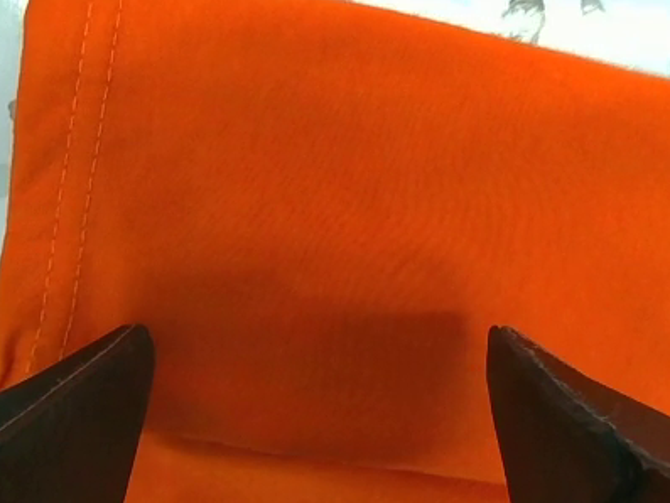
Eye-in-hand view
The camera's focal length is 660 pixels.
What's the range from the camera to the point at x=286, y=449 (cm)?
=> approx. 16.5 centimetres
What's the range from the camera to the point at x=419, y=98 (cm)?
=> approx. 15.2 centimetres
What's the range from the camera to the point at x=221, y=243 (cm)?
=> approx. 15.3 centimetres
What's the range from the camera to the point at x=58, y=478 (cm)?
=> approx. 10.1 centimetres
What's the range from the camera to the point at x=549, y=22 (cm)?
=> approx. 15.6 centimetres
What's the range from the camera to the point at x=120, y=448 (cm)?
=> approx. 12.8 centimetres
